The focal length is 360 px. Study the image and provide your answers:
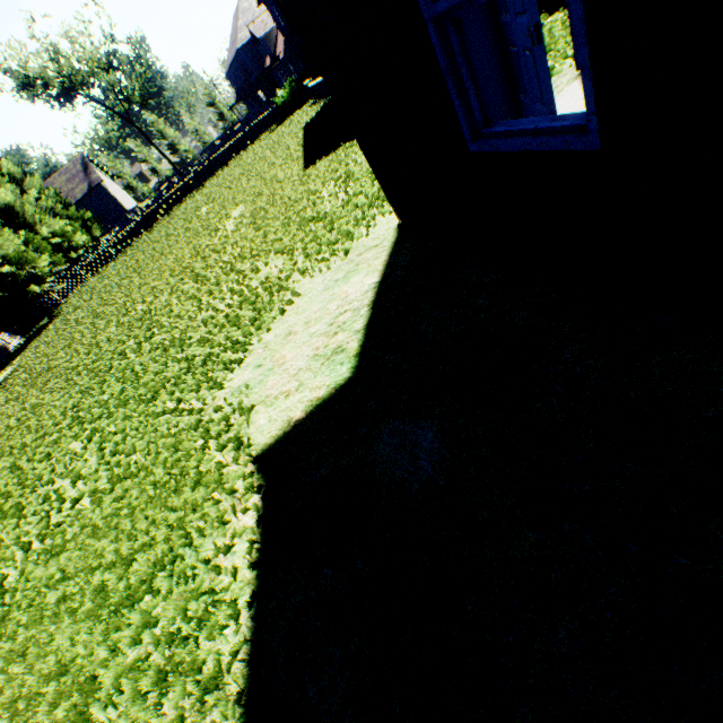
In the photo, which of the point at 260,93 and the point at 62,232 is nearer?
the point at 62,232

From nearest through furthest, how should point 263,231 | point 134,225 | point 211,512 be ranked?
point 211,512 < point 263,231 < point 134,225

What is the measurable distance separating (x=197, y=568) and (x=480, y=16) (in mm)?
5960

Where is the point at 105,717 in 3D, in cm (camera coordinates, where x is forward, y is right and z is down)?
(227, -161, 224)

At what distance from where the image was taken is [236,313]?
5.46m

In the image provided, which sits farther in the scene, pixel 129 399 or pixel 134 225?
pixel 134 225

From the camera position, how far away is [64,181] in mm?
52844

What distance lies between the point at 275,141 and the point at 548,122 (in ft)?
67.7

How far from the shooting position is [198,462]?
3.49m

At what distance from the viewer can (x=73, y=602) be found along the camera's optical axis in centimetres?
310

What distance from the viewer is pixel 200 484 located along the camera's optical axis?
10.6 ft

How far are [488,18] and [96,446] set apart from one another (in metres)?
7.29

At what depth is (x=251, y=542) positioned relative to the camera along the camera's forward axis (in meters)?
2.52

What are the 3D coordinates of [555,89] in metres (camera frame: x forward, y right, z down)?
(4.88, 2.62, -3.67)

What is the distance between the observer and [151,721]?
80.4 inches

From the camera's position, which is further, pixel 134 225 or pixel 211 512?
pixel 134 225

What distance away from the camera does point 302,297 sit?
4.74 meters

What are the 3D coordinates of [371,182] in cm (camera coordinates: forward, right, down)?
(612, 16, -303)

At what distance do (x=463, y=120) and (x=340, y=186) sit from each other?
4971 millimetres

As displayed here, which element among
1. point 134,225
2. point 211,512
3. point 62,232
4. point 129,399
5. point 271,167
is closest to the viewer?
point 211,512

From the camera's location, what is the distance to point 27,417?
27.6ft

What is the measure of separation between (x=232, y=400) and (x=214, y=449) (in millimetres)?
698

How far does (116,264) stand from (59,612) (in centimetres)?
2429
